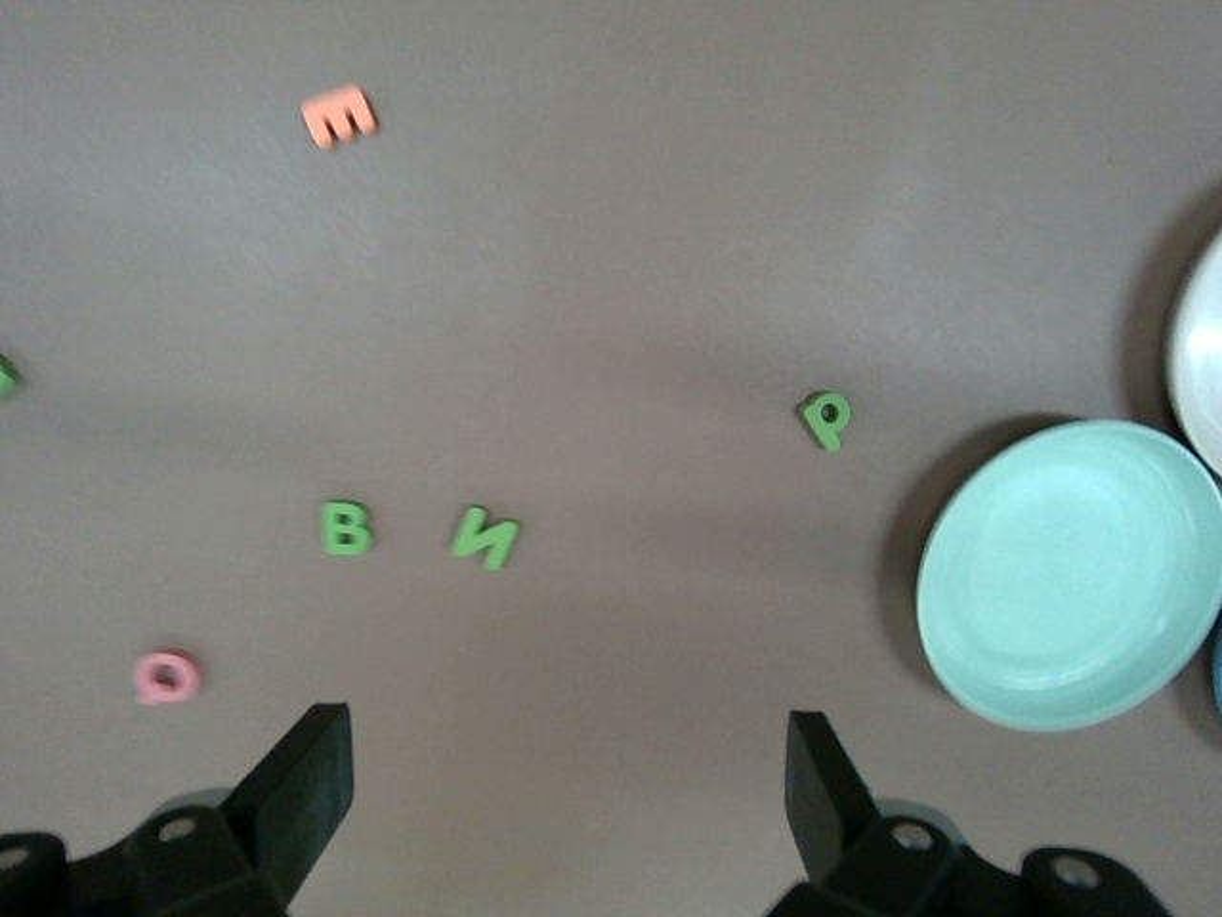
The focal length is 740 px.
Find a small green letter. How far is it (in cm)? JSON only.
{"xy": [346, 520], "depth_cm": 44.1}
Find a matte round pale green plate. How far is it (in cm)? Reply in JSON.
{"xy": [1072, 583], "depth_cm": 49.1}
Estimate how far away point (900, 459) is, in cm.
46.5
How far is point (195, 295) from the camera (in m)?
0.41
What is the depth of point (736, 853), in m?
0.52
